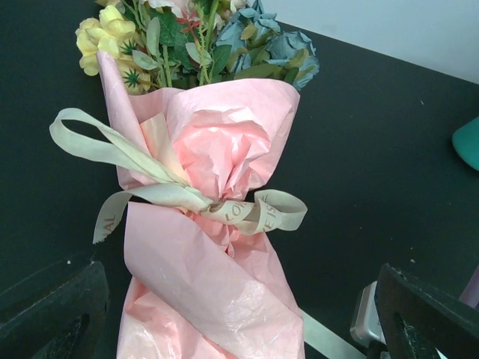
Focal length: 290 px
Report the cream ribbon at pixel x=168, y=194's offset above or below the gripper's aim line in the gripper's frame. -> Go 4 centimetres down.
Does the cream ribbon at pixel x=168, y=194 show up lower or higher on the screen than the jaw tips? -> In the 2D image, the cream ribbon at pixel x=168, y=194 appears higher than the jaw tips.
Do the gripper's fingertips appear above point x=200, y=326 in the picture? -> Yes.
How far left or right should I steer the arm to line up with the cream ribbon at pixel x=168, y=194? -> About 6 centimetres to the left, I think.
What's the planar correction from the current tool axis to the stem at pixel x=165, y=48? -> It's 9 centimetres to the left and 7 centimetres up in the gripper's frame.
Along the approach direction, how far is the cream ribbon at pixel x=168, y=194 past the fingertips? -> 13 centimetres from the fingertips.
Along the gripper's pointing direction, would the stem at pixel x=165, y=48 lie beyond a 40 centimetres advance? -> No.
